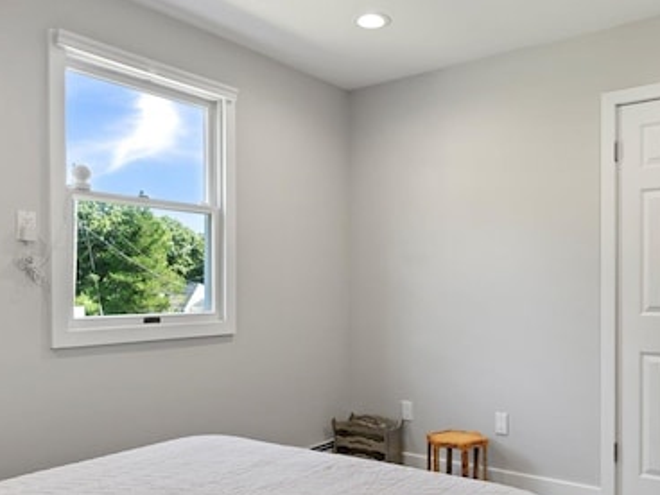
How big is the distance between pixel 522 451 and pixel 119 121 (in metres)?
2.69

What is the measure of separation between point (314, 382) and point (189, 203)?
1362 mm

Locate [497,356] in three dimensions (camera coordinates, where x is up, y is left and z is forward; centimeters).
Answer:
(-63, -97, 328)

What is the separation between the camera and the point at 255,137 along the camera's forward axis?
343cm

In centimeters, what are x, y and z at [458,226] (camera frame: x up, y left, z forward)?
(12, -78, 350)

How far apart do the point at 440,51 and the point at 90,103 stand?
1.84 m

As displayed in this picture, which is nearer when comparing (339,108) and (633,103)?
(633,103)

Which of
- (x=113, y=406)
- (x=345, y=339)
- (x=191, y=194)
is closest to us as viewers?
(x=113, y=406)

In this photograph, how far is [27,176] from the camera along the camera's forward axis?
248 cm

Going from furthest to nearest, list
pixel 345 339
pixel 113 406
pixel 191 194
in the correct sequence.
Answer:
pixel 345 339
pixel 191 194
pixel 113 406

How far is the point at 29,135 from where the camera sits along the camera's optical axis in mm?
2502

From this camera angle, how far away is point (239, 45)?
3361mm

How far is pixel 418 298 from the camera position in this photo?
364 centimetres

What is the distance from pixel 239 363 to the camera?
3241mm

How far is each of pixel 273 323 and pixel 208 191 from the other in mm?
835

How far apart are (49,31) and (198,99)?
80 centimetres

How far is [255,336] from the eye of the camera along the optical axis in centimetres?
334

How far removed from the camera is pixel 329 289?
3850 millimetres

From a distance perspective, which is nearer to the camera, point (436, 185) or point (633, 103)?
point (633, 103)

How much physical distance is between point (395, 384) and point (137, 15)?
97.7 inches

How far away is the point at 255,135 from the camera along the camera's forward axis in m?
3.43

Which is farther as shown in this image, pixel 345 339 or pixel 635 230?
pixel 345 339

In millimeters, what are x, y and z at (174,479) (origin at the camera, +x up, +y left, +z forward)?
(-690, 456, 1729)
